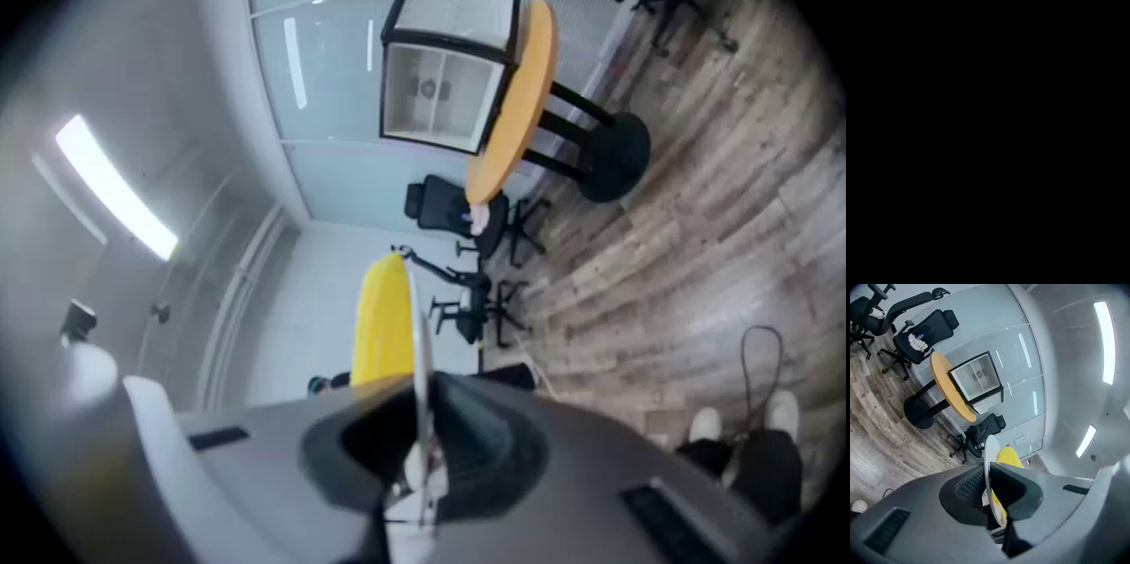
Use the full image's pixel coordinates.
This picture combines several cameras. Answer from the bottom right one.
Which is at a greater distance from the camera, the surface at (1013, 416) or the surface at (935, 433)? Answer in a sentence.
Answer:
Between the surface at (1013, 416) and the surface at (935, 433), the more distant from the lens is the surface at (1013, 416).
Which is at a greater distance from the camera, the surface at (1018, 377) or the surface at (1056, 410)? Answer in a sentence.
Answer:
Between the surface at (1018, 377) and the surface at (1056, 410), the more distant from the lens is the surface at (1056, 410).
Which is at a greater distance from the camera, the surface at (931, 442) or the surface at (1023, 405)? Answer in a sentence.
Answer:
Between the surface at (931, 442) and the surface at (1023, 405), the more distant from the lens is the surface at (1023, 405).
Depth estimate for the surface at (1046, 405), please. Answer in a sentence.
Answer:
Relative to the camera, the surface at (1046, 405) sits at a depth of 2.04 m.
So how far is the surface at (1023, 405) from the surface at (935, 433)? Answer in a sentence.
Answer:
The surface at (1023, 405) and the surface at (935, 433) are 1.93 m apart.
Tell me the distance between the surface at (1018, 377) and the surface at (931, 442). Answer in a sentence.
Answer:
Taking depth into account, the surface at (1018, 377) and the surface at (931, 442) are 1.94 m apart.
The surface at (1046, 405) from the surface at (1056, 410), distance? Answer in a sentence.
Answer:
The direct distance between the surface at (1046, 405) and the surface at (1056, 410) works out to 0.53 m.
